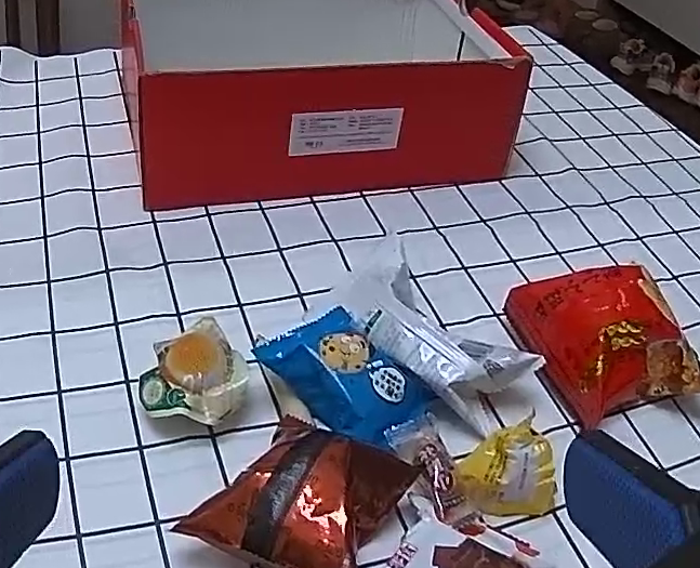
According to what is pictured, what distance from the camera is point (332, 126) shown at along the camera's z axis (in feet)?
1.790

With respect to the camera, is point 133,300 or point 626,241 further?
point 626,241

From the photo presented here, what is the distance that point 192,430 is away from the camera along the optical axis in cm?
41.4

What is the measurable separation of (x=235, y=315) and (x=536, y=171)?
29.6cm

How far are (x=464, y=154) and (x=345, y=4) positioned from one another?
211 millimetres

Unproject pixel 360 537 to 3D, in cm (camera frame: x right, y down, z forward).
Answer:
(0.6, 11.8, 36.6)

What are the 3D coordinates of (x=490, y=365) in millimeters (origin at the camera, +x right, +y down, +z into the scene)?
(74, 43, 420)

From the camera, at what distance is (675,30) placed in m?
2.476

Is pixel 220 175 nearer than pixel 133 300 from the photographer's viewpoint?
No

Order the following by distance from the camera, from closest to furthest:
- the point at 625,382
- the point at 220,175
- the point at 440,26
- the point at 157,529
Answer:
1. the point at 157,529
2. the point at 625,382
3. the point at 220,175
4. the point at 440,26

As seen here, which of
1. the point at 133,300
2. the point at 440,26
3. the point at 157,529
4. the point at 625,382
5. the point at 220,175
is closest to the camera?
the point at 157,529

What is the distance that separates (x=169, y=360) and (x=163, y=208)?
0.572ft

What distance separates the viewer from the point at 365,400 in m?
0.401

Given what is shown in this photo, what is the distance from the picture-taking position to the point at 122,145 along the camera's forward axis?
61.1 cm

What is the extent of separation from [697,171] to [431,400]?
0.403m

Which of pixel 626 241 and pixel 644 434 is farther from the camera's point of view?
pixel 626 241

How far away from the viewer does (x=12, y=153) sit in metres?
0.591

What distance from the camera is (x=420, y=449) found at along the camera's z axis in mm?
392

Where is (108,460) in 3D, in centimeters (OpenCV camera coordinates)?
(-12.1, 9.0, 39.1)

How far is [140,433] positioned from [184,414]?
0.026m

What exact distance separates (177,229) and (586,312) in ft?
0.894

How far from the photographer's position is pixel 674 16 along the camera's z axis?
2.462 metres

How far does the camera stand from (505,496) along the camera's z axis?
381 millimetres
